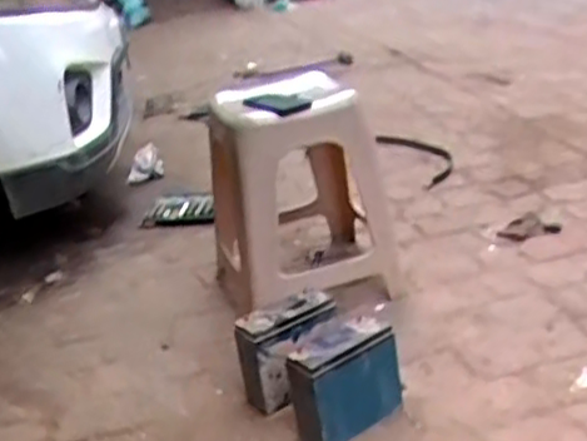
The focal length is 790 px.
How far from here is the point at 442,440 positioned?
50.56 inches

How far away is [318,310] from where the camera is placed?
1.393m

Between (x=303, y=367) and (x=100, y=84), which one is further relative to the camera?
(x=100, y=84)

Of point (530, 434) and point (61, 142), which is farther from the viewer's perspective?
point (61, 142)

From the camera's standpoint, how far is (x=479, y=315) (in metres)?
1.610

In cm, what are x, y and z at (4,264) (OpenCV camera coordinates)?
(-75.7, 11.6, 205.7)

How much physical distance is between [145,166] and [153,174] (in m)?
0.066

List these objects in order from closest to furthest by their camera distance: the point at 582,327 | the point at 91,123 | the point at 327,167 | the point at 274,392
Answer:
the point at 274,392 → the point at 582,327 → the point at 327,167 → the point at 91,123

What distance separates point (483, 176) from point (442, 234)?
0.376 metres

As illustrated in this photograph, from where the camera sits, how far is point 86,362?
5.319 feet

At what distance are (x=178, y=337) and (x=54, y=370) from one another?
26.0cm

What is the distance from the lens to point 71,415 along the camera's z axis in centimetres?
146.3

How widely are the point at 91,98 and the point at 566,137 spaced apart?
1457mm

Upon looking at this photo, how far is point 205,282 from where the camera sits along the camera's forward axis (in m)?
1.884

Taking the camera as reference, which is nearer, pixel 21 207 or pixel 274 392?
pixel 274 392

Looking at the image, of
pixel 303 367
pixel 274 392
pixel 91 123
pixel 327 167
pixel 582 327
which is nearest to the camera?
pixel 303 367

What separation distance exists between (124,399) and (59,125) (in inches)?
29.01

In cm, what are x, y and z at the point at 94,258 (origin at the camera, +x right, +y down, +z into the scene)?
(-55.9, 10.7, 221.3)

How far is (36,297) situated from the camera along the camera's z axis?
1912 mm

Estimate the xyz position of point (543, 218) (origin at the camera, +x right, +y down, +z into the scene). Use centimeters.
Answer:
(62.5, -0.5, 200.2)

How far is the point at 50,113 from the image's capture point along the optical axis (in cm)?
187.3

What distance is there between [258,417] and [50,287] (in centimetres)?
82.0

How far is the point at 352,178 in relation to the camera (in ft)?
6.146
